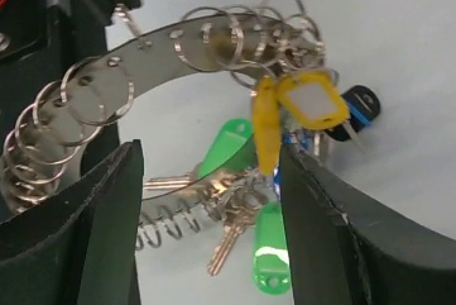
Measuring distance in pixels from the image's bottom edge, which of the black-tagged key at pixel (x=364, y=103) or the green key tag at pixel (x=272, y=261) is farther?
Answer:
The black-tagged key.
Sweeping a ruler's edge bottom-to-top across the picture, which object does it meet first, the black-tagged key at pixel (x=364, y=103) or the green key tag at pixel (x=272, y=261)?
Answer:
The green key tag.
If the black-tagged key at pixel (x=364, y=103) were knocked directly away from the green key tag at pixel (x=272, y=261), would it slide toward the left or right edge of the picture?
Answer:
Right.
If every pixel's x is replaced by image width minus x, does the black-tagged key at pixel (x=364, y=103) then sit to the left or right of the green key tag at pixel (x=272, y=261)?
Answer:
Left.
